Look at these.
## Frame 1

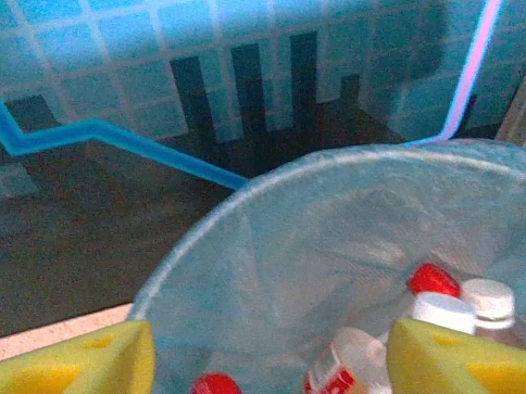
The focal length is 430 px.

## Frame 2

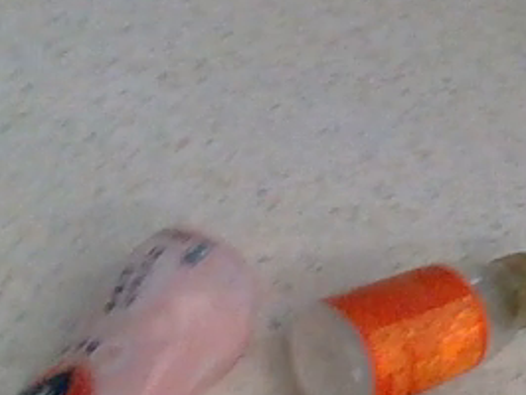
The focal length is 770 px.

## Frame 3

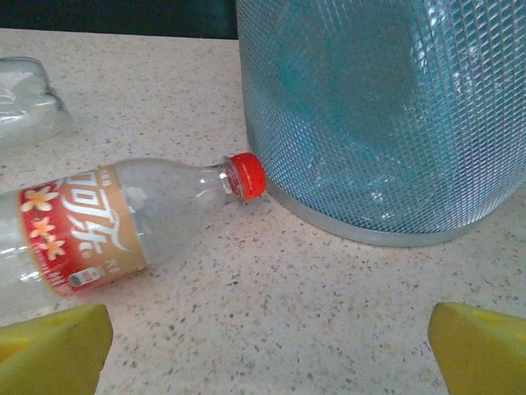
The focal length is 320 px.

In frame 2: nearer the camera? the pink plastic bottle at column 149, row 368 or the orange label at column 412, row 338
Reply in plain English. When the pink plastic bottle at column 149, row 368 and the orange label at column 412, row 338 are compared by distance to the camera, the closer is the pink plastic bottle.
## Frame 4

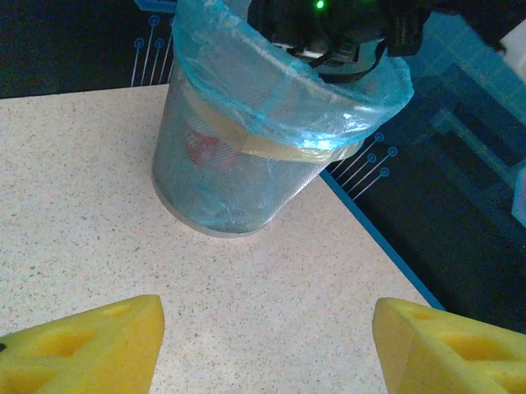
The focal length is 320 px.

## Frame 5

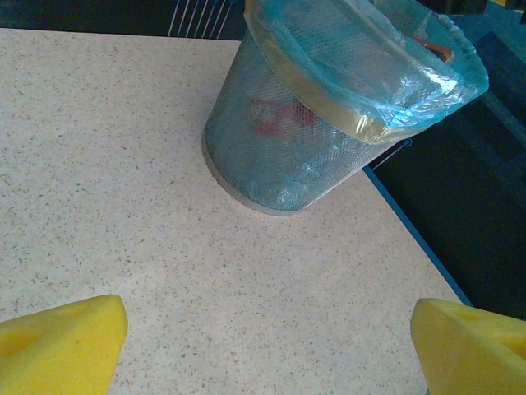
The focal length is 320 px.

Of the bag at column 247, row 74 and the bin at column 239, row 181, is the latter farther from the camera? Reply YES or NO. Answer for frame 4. YES
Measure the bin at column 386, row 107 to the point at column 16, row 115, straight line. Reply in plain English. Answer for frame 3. The real-world distance between the bin at column 386, row 107 and the point at column 16, row 115 is approximately 0.25 m.
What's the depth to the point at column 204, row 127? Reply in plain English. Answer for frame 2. The distance from the camera to the point at column 204, row 127 is 0.42 m.
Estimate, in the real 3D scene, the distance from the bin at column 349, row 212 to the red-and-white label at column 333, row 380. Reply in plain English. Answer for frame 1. Measured point to point, the bin at column 349, row 212 and the red-and-white label at column 333, row 380 are 0.12 m apart.
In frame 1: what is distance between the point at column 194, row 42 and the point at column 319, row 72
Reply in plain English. The vector from the point at column 194, row 42 to the point at column 319, row 72 has a length of 0.10 m.
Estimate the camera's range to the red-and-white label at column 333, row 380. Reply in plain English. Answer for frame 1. Measured from the camera, the red-and-white label at column 333, row 380 is 0.29 m away.
